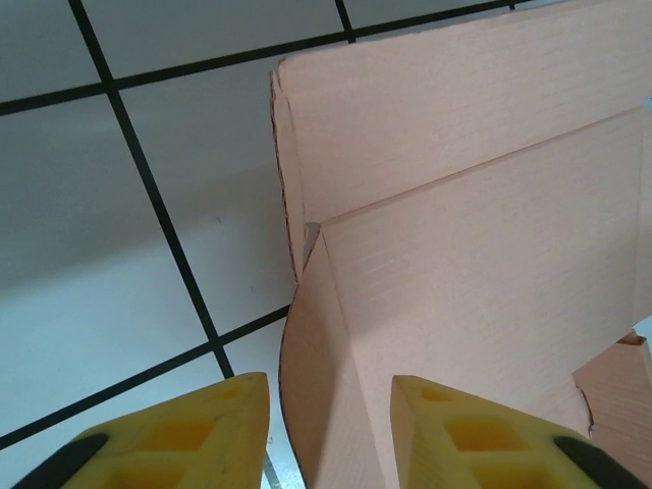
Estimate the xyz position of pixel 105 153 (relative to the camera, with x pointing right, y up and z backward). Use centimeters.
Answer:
(-7.6, 3.3, -14.0)

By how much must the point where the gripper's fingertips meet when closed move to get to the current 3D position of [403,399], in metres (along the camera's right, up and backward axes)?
(0.014, 0.004, 0.014)

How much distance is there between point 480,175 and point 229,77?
3.96 inches

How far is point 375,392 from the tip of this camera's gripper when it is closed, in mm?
30

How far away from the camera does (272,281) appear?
0.532 ft

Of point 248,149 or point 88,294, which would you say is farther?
point 248,149

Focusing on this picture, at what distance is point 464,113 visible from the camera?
4.18 inches

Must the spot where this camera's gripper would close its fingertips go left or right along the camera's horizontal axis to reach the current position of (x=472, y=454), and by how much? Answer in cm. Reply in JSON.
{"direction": "right", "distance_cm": 2.1}

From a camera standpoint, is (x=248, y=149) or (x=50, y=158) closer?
(x=50, y=158)

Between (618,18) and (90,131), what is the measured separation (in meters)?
0.172

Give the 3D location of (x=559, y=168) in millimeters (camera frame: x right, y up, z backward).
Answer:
(80, 27, -136)

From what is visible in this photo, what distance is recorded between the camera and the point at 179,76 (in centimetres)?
14.9

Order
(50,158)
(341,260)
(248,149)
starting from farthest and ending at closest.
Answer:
(248,149) → (50,158) → (341,260)

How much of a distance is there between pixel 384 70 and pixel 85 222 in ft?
0.366

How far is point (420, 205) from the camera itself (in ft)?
0.371

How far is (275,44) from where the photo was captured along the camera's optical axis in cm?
16.2

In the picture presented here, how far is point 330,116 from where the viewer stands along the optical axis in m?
0.086

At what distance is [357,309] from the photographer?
0.109 m

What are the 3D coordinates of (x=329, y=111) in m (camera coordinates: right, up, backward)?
(0.001, 0.029, -0.085)

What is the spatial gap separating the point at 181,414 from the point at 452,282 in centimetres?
8.7

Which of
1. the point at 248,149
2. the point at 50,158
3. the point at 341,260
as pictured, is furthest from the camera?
the point at 248,149

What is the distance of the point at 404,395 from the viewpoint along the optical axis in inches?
3.12

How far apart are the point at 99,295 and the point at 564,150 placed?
0.548ft

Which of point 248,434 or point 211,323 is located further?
point 211,323

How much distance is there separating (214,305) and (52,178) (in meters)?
0.070

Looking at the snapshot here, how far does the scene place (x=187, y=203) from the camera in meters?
0.150

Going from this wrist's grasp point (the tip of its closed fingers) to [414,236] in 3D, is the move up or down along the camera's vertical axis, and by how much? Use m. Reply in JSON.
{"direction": "up", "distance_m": 0.037}
